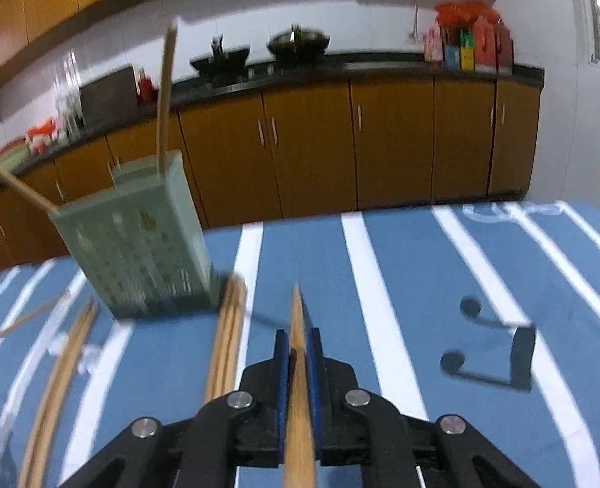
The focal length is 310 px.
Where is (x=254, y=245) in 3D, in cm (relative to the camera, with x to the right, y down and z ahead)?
(-5.6, 0.2, 38.0)

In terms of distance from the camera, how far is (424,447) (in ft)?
0.192

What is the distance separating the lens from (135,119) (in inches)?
46.28

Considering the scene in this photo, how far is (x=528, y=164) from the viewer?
145.7 cm

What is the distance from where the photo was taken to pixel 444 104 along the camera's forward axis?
1.269 metres

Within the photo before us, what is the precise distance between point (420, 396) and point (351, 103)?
1301mm

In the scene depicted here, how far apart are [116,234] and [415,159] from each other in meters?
1.460

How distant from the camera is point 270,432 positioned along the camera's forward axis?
0.209 feet

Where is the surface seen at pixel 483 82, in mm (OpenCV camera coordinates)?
(922, -833, 1197)

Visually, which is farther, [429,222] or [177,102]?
[177,102]

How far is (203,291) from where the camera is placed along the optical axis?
28.6 cm

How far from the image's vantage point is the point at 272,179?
1430 millimetres

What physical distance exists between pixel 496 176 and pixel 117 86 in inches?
91.86

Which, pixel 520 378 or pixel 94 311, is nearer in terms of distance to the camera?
pixel 520 378

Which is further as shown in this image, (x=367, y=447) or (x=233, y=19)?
(x=233, y=19)

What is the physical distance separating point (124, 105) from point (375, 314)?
6.460ft

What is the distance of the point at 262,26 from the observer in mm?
1467

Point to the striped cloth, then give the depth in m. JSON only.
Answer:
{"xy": [499, 338], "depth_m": 0.219}
